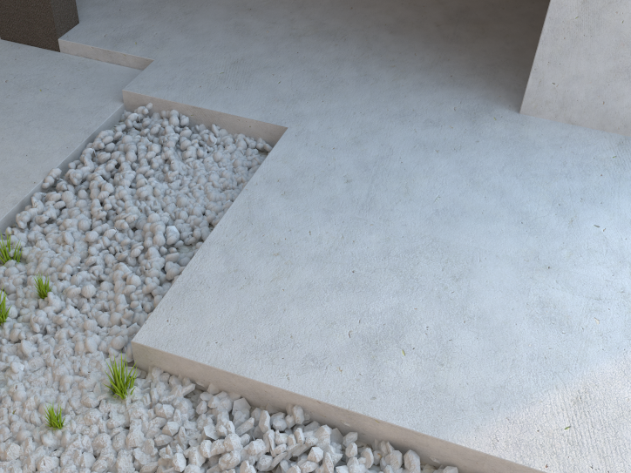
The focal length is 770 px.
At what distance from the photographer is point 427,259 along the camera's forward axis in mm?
2401

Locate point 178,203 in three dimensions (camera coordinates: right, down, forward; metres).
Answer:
(-0.48, -0.11, 2.68)

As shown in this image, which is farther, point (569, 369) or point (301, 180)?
point (301, 180)

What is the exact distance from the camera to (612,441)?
1.89m

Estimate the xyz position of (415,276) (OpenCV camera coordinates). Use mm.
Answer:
(298, 122, 2333)

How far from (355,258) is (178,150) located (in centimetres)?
95

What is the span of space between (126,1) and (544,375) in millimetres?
2699

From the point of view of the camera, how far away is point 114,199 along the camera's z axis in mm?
2664

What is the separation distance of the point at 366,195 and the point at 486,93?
0.88 meters

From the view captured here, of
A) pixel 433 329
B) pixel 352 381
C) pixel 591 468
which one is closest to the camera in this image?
pixel 591 468

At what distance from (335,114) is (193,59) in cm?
71

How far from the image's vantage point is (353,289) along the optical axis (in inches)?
89.5

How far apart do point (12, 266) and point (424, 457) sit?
1.40m

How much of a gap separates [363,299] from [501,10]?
2.14 m

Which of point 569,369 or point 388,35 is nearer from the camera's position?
point 569,369

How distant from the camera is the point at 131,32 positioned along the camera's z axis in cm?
351

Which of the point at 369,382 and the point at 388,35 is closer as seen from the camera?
the point at 369,382

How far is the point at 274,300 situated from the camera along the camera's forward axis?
222cm

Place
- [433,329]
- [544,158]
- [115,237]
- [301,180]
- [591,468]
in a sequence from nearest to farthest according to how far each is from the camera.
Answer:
[591,468] → [433,329] → [115,237] → [301,180] → [544,158]

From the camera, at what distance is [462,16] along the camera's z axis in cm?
378

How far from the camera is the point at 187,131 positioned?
2980 mm

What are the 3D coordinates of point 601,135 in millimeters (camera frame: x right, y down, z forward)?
(1062, -366, 3012)

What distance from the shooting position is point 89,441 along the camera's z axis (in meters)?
1.89
